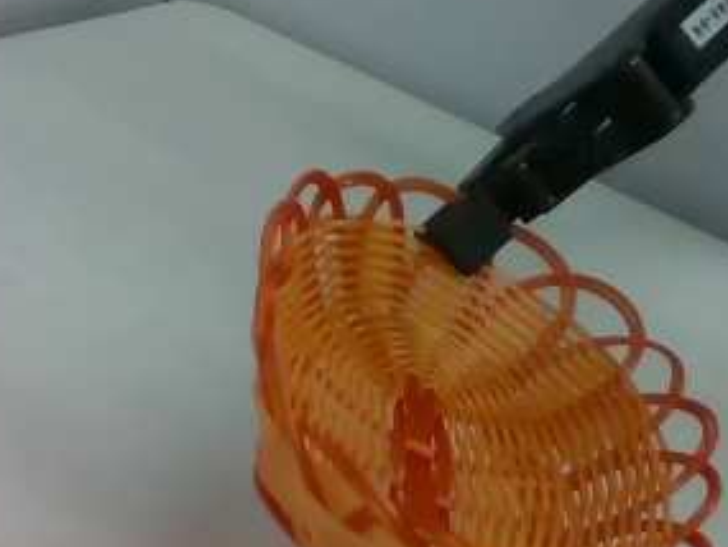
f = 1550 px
From where the picture was taken, the spot at pixel (x=34, y=423) is about 0.47 meters away.
Depth comparison of the basket at pixel (x=478, y=425) and the spot at pixel (x=634, y=215): the farther is the spot at pixel (x=634, y=215).
In camera coordinates, the spot at pixel (x=420, y=410) has a depth of 0.46 meters.
